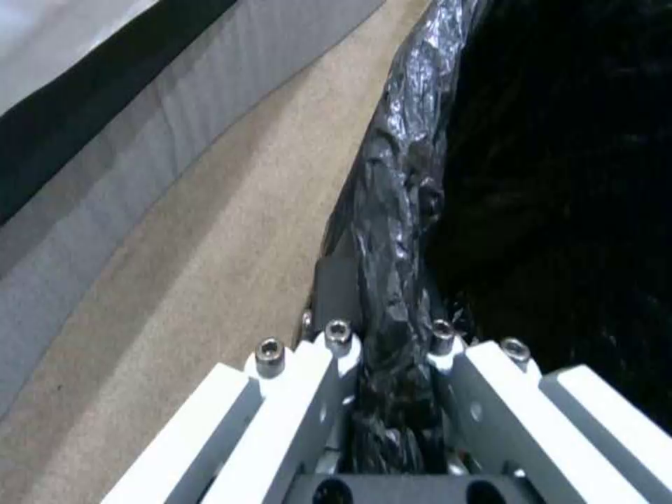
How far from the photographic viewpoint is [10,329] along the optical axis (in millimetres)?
399

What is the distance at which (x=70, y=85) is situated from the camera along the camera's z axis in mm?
311

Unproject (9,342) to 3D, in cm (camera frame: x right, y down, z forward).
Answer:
(-39.0, 8.2, 40.0)

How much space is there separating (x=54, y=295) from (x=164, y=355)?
152 mm

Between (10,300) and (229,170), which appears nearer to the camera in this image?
(10,300)

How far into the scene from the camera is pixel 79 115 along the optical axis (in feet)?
1.113

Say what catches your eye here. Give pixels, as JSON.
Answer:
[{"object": "crinkled black liner", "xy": [395, 231]}]

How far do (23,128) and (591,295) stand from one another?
0.449m

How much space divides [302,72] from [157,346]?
1.760ft

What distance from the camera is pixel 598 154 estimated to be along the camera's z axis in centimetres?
19.1

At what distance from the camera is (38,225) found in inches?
15.63

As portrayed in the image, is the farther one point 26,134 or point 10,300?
point 10,300

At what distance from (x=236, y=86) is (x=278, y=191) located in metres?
0.173

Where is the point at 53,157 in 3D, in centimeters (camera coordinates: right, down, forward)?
(-28.3, -6.9, 33.5)

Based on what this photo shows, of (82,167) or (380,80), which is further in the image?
(380,80)

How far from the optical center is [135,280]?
1.688 ft

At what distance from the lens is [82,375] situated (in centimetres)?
44.8

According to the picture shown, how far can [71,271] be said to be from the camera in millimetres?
462
